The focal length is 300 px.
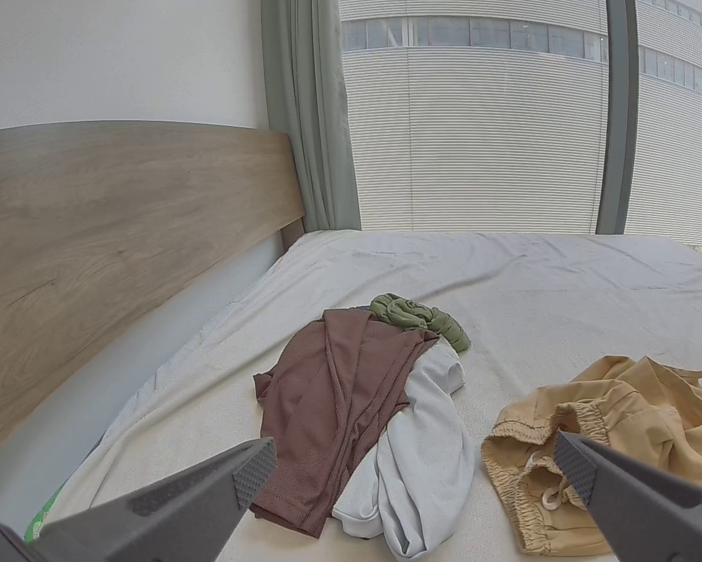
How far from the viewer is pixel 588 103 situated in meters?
1.08

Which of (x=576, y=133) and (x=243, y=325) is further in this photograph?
(x=576, y=133)

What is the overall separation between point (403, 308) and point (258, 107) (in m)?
1.12

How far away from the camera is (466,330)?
23.29 inches

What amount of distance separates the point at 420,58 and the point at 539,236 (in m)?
0.99

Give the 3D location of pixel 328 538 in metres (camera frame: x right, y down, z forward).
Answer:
(-0.035, 0.265, 0.256)

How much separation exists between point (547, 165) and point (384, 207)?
851 millimetres

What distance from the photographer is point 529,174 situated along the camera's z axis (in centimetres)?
127.4

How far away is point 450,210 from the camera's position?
1412 mm

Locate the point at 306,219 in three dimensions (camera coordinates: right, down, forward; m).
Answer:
(-0.214, -0.296, 1.452)

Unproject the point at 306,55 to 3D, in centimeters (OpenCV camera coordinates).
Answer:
(-22.4, -95.2, 112.3)

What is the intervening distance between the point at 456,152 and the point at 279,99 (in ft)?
2.79

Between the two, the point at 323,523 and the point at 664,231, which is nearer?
the point at 323,523

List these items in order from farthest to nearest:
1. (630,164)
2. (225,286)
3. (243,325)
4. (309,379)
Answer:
(630,164)
(225,286)
(243,325)
(309,379)

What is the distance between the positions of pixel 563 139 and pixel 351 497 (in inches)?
65.57

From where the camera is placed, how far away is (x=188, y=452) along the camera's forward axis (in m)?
0.38

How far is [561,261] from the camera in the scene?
2.888 feet

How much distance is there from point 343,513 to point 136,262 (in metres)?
0.59

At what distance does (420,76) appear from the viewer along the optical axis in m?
1.22

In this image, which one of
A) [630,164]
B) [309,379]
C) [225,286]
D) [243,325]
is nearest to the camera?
[309,379]

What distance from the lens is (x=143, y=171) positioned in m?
0.58

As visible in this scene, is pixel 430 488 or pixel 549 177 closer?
pixel 430 488

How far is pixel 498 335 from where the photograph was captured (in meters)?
0.55
